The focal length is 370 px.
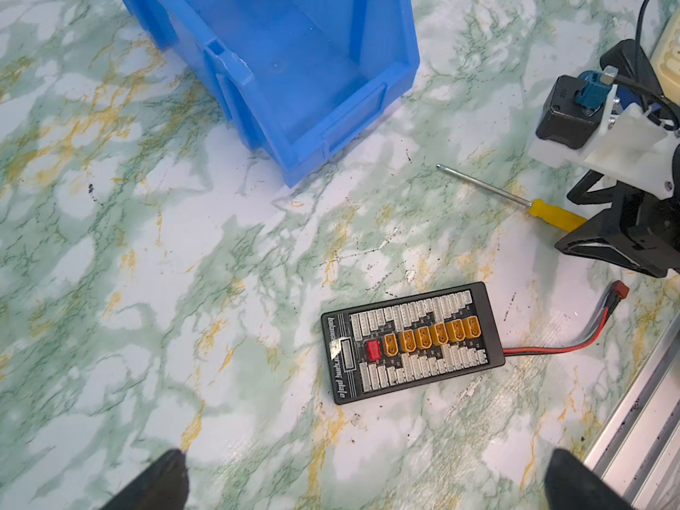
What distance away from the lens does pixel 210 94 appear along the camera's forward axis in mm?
369

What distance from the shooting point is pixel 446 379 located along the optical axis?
308 millimetres

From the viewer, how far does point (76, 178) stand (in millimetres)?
339

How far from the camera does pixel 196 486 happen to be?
28.2 centimetres

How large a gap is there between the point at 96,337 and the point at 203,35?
0.231m

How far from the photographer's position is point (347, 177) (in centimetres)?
35.2

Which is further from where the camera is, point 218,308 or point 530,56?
point 530,56

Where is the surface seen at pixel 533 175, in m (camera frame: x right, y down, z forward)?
(0.196, -0.075, 0.361)

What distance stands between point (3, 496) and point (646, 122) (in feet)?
1.619

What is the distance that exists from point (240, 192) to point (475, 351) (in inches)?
9.65

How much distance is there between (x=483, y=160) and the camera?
1.189 ft

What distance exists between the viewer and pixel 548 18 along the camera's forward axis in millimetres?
413

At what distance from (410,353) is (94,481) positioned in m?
0.254

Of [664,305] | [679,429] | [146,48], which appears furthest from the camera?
[146,48]

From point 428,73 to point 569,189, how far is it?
0.183 metres

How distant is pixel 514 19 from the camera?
0.410 meters

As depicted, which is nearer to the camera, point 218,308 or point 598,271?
point 218,308

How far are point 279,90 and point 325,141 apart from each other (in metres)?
0.102

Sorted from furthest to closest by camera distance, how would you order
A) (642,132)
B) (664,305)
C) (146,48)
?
(146,48) → (664,305) → (642,132)

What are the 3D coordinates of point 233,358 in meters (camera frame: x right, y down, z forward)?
(-0.086, 0.079, 0.307)

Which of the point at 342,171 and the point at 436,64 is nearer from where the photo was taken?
the point at 342,171

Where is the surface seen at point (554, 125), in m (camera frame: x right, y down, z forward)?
(0.139, -0.078, 0.232)

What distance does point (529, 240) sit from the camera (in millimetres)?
343
